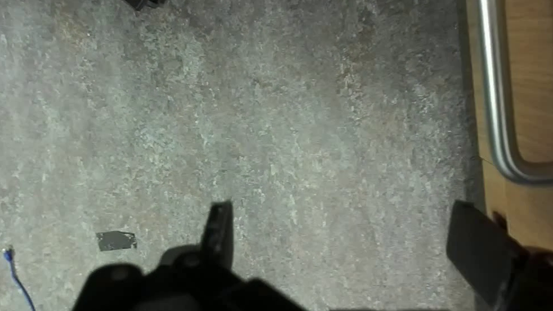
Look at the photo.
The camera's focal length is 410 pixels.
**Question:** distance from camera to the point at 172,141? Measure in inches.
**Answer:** 36.3 in.

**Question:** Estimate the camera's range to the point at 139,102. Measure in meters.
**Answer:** 0.913 m.

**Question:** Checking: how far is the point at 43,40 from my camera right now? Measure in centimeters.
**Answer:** 90.8 cm.

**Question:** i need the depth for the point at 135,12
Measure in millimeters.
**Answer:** 877 mm.

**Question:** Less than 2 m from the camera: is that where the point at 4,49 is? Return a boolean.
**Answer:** True

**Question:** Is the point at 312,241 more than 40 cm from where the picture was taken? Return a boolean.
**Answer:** True

